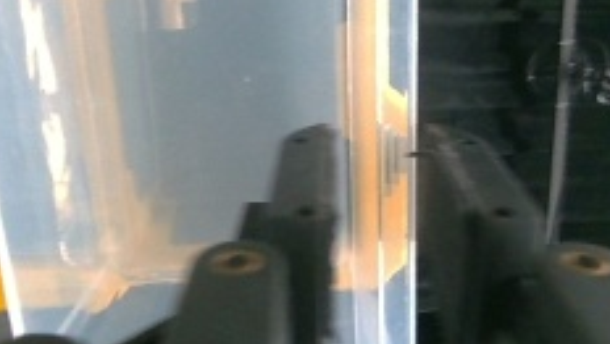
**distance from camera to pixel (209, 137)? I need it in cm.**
20.3cm

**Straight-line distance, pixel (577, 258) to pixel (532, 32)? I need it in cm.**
222.8cm

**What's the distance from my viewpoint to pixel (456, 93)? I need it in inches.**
83.5in

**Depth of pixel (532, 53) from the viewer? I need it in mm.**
2087mm

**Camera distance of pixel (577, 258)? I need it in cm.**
7.2cm

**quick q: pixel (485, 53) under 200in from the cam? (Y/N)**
Y

